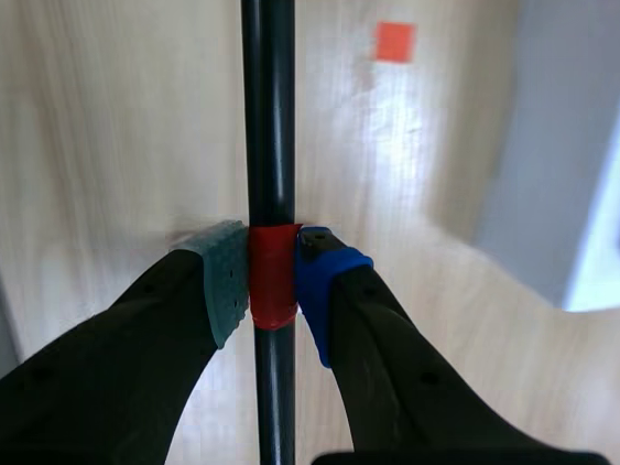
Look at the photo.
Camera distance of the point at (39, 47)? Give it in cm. 18.8cm
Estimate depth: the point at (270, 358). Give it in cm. 12.1cm
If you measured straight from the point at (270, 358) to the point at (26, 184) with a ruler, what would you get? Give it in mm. 164mm
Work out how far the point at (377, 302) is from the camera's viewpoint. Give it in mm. 83mm
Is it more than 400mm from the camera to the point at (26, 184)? no
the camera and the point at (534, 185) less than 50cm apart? yes
